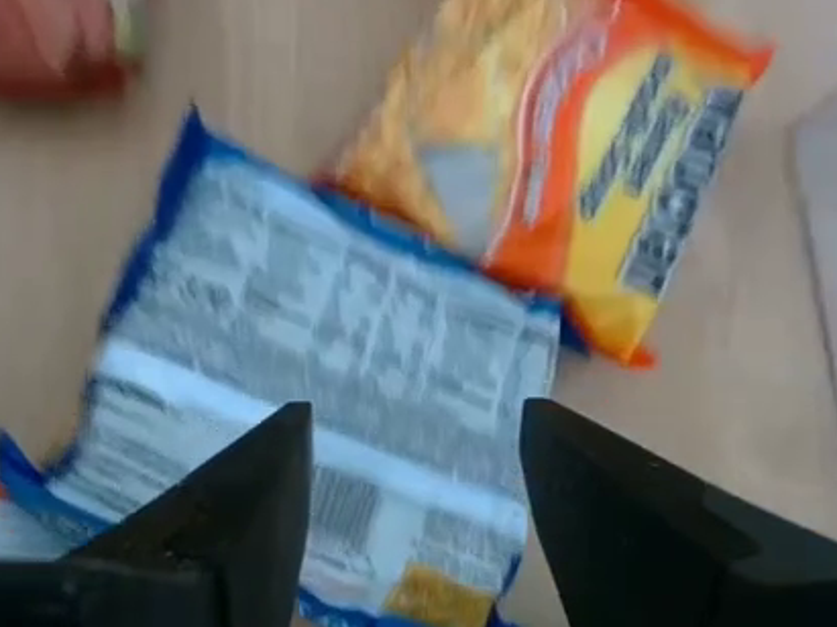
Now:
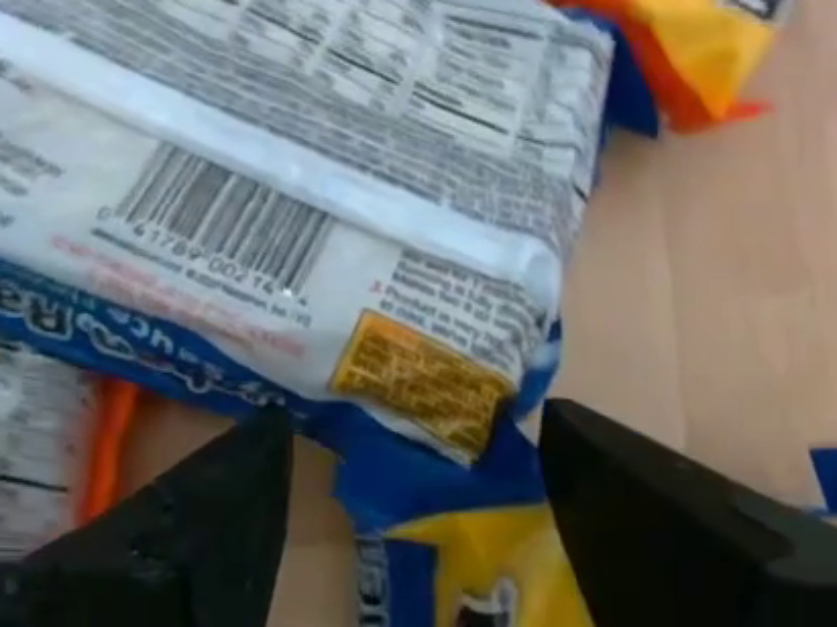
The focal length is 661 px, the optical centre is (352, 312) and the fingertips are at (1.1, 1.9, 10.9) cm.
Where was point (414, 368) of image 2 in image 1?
[437, 597]
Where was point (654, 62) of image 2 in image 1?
[583, 327]
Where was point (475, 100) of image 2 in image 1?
[470, 383]
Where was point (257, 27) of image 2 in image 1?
[324, 341]
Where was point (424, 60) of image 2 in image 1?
[434, 351]
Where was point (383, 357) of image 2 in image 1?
[418, 592]
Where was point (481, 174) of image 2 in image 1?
[477, 445]
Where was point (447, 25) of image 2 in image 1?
[448, 318]
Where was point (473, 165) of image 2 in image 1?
[471, 439]
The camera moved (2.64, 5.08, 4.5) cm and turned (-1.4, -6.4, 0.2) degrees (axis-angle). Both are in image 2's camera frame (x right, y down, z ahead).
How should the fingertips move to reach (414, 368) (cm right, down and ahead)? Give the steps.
In image 1: (437, 597)
Lens distortion: small
Corrected for the turn = (437, 597) rotated by (1.4, 6.4, -0.2) degrees = (513, 583)
Shift in y = 583 − 368 = 215 px
Pixels from centre = 583 − 312 = 271 px
Depth = (focal length × move down − pixels from centre × move ahead) ÷ shift = (661 × 5.08 − 271 × 4.5) ÷ 215 = (3357.88 − 1219.5) ÷ 215 = 2138.38 ÷ 215 = 9.9 cm
Right of the camera = (x − centre x) × depth ÷ focal length = (414 − 352) × 9.9 ÷ 661 = 0.9 cm
Down from the camera = (y − centre y) × depth ÷ focal length = (368 − 312) × 9.9 ÷ 661 = 0.8 cm
From the fingertips = (right, down, depth) − fingertips = (0.9, 0.8, 9.9) − (1.1, 1.9, 10.9) = (-0.2, -1.1, -1.0) cm
Between the fingers? maybe
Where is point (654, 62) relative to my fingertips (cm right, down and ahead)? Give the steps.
In image 1: (583, 327)
Lens distortion: small
Corrected for the turn = (583, 327) rotated by (1.4, 6.4, -0.2) degrees = (670, 310)
Shift in y = 310 − 62 = 248 px
Pixels from centre = 310 − 312 = -2 px
Depth = (focal length × move down − pixels from centre × move ahead) ÷ shift = (661 × 5.08 − (-2) × 4.5) ÷ 248 = (3357.88 − (-9)) ÷ 248 = 3366.88 ÷ 248 = 13.6 cm
Right of the camera = (x − centre x) × depth ÷ focal length = (654 − 352) × 13.6 ÷ 661 = 6.2 cm
Down from the camera = (y − centre y) × depth ÷ focal length = (62 − 312) × 13.6 ÷ 661 = -5.1 cm
From the fingertips = (right, down, depth) − fingertips = (6.2, -5.1, 13.6) − (1.1, 1.9, 10.9) = (5.1, -7.0, 2.7) cm
Between the fingers? no
